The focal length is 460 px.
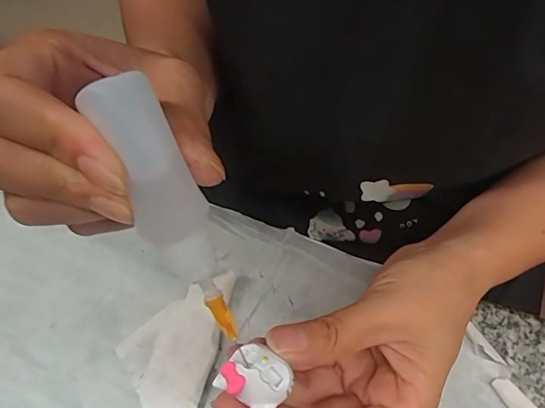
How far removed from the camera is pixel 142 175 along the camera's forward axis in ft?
0.44

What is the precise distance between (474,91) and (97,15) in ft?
3.67

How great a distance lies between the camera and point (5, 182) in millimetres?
142

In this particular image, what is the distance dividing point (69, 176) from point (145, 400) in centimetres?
16.3

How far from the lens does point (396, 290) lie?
18.1 centimetres

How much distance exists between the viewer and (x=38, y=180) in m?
0.14

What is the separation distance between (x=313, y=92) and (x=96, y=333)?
0.18 m

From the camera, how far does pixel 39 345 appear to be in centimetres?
27.8

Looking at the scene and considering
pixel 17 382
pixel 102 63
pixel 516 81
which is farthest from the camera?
pixel 17 382

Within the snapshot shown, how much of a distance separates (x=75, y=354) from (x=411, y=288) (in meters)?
0.20

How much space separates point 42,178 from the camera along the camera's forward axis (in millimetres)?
141

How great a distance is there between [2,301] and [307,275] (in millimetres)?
177

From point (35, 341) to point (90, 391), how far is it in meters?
0.04

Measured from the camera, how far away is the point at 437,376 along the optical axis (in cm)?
17.4

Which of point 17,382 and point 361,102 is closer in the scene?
point 361,102

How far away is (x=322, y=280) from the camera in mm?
269

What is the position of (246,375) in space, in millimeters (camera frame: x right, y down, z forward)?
(-8, 61, 164)

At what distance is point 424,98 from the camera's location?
0.723 feet

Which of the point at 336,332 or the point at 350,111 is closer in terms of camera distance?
the point at 336,332

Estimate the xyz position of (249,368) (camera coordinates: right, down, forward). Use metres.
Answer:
(-0.007, 0.059, 0.164)

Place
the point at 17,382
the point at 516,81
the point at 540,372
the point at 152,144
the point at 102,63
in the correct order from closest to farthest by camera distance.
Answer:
the point at 152,144
the point at 102,63
the point at 516,81
the point at 540,372
the point at 17,382

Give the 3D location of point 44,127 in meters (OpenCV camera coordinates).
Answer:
(-0.059, -0.020, 0.135)

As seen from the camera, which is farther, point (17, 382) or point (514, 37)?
point (17, 382)
